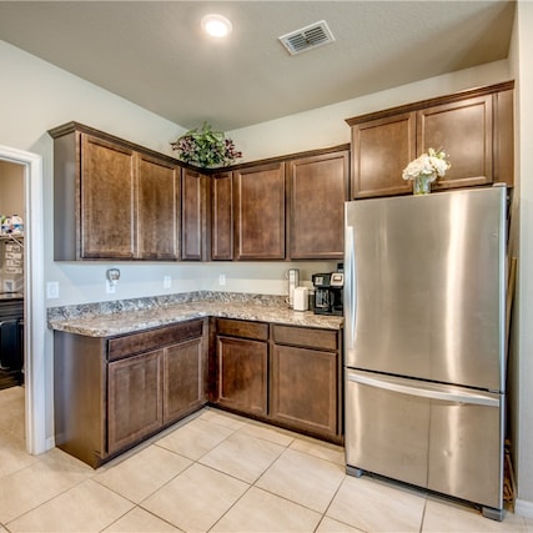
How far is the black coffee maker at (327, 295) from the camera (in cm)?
268.8
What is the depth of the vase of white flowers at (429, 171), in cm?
200.4
